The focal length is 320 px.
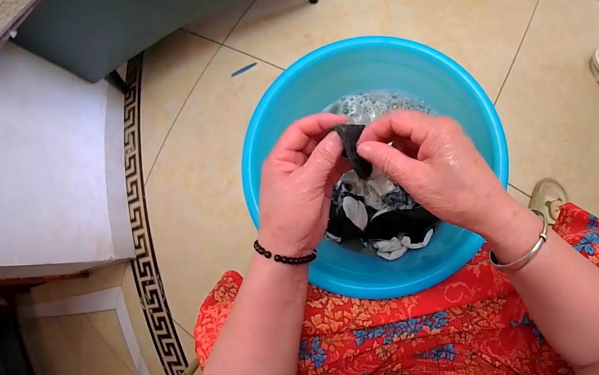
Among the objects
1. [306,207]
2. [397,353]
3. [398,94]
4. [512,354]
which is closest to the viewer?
[306,207]

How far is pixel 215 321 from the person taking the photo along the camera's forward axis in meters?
0.338

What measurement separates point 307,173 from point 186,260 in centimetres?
75.6

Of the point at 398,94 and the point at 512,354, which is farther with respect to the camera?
the point at 398,94

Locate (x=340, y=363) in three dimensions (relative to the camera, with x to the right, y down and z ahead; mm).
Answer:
(44, 234, 372)

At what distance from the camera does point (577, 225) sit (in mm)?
296

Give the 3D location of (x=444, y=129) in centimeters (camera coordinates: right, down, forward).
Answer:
(10.1, -4.2, 20.2)

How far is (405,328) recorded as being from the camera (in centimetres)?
38.6

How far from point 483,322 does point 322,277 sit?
8.74 inches

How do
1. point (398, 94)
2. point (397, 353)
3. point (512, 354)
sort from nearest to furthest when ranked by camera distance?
point (512, 354)
point (397, 353)
point (398, 94)

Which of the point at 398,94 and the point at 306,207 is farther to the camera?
the point at 398,94

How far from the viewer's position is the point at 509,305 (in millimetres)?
289

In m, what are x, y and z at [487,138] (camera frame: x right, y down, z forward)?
(0.249, -0.068, 0.365)

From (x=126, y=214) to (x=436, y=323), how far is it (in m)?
0.951

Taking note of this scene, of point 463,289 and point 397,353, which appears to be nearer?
point 463,289

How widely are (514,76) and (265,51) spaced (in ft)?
2.295

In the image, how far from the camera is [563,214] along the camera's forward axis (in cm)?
33.4

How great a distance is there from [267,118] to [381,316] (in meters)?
0.323

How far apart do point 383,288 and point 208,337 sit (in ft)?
0.749

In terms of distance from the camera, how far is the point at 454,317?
35.3 centimetres

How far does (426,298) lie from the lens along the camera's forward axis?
0.366 m

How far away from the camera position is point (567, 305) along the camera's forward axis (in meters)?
0.164

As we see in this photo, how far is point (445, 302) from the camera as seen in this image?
348 millimetres
